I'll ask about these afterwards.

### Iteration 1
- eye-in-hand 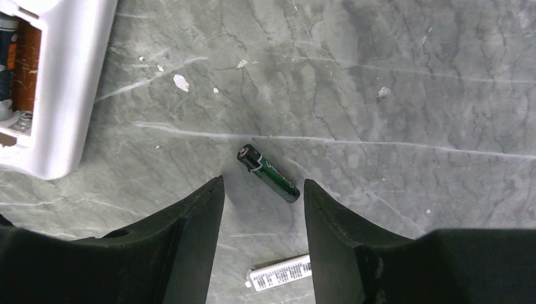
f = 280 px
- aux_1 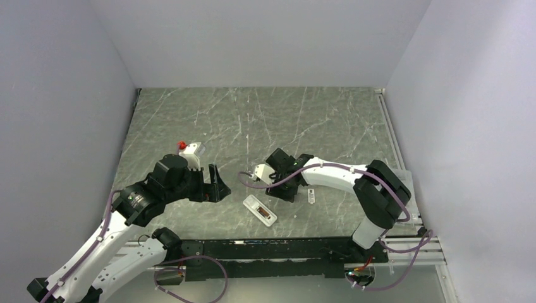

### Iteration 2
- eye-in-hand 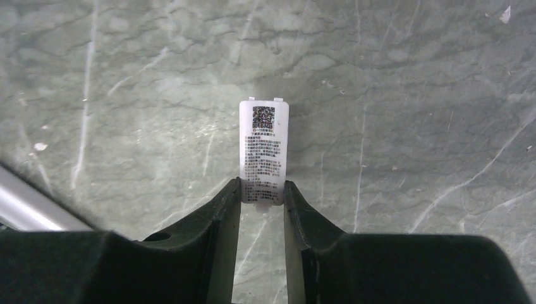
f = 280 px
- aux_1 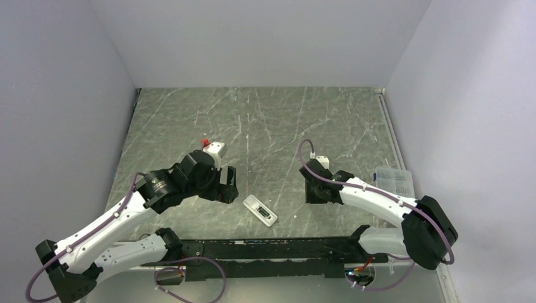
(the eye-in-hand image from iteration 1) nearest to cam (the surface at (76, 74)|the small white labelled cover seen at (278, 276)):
The surface at (76, 74).
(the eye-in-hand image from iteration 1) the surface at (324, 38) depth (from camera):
0.116 meters.

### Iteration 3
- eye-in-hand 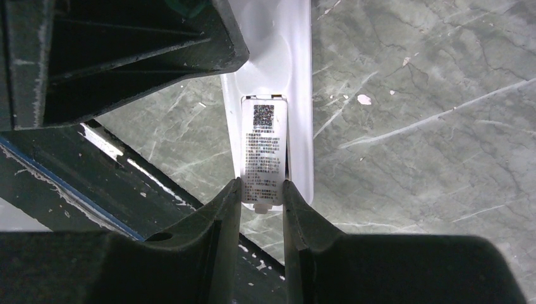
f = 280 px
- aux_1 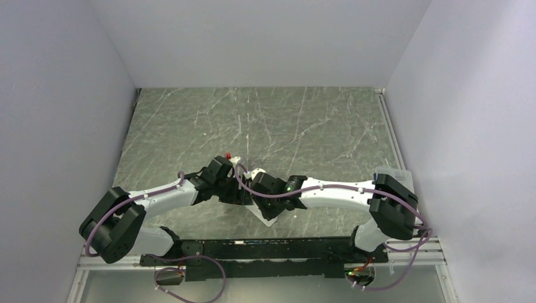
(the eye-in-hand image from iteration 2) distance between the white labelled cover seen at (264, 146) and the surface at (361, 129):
0.057 meters.
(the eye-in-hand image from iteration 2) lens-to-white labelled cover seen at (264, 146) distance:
0.137 meters.
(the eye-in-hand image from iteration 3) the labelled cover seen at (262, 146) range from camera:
0.141 meters.
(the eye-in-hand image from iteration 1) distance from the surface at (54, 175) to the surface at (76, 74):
0.053 meters.
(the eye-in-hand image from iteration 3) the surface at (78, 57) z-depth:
0.063 meters.
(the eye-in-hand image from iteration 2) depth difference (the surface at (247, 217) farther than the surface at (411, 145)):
0.029 meters.
